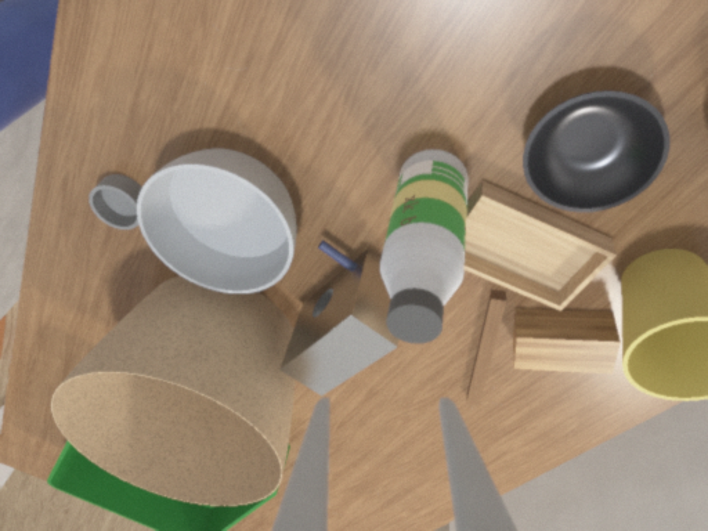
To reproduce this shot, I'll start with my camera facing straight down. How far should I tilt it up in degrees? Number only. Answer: 42
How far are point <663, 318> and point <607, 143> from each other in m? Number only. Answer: 0.12
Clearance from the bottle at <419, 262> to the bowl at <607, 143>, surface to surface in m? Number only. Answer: 0.04
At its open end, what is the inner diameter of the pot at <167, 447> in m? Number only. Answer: 0.20
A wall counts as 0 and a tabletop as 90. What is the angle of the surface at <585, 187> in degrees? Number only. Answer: 39
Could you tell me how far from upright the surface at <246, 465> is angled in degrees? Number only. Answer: 8
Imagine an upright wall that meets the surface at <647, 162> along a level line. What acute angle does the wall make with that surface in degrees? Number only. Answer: 28
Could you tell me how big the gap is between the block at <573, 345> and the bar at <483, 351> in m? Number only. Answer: 0.01
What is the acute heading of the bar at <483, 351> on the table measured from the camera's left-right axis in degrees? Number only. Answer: 90
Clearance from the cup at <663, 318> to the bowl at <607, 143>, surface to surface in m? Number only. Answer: 0.07
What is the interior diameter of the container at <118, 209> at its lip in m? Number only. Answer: 0.04
